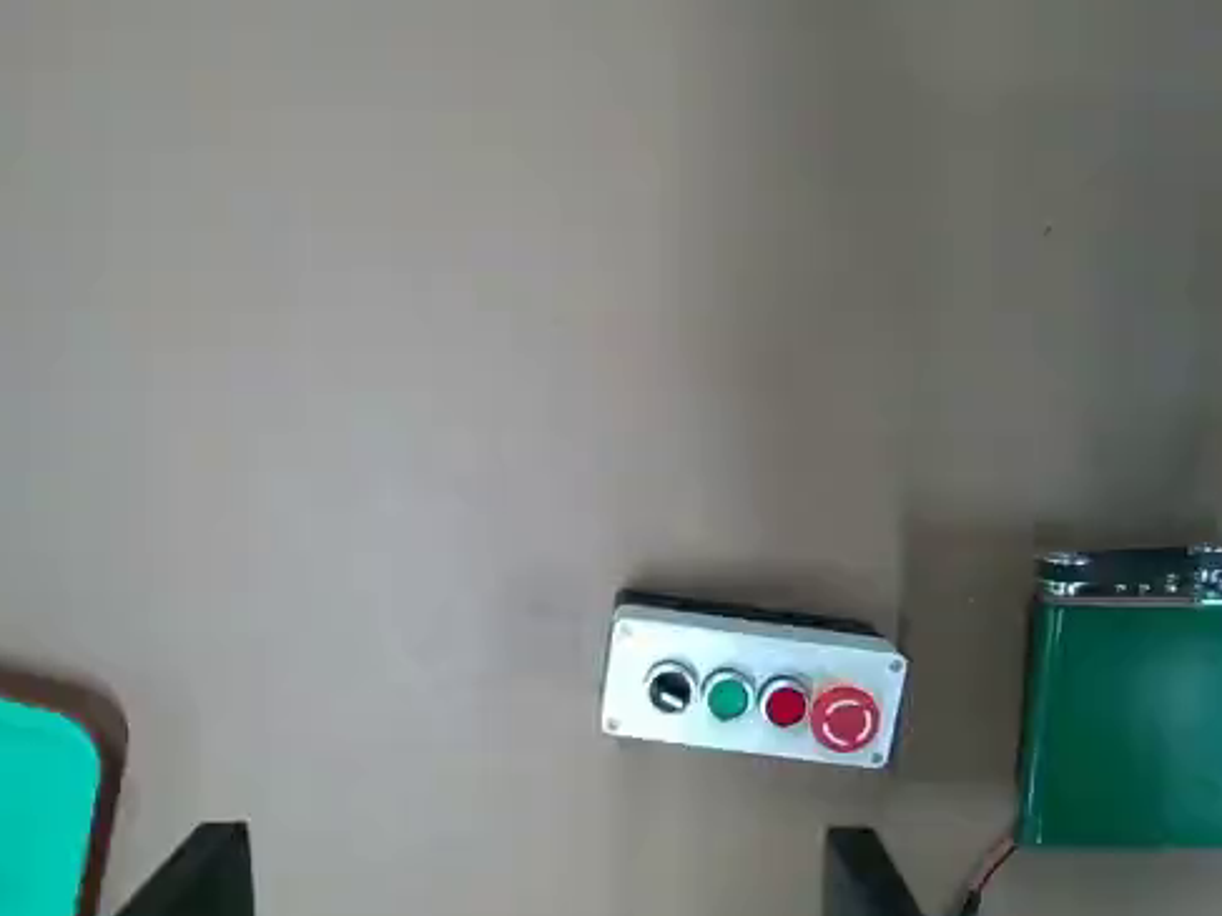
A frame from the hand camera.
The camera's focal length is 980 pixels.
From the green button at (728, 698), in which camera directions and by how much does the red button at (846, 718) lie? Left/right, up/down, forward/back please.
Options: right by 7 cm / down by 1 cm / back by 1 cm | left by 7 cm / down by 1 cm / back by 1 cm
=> right by 7 cm / down by 1 cm / back by 1 cm
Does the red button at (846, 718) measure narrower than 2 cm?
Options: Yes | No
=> No
